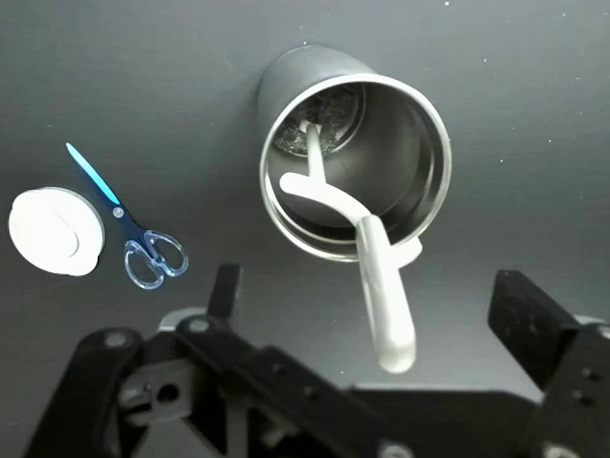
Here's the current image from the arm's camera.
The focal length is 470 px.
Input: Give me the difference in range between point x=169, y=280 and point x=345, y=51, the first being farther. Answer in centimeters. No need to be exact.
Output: Something like 7 cm.
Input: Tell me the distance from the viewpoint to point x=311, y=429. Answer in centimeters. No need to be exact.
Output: 8 cm from the camera.
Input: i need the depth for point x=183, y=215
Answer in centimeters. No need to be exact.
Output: I'd estimate 45 cm.
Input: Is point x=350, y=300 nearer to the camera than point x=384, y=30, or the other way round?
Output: Point x=384, y=30, it seems.
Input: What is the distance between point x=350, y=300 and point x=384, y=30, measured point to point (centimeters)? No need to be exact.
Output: The distance is about 27 cm.
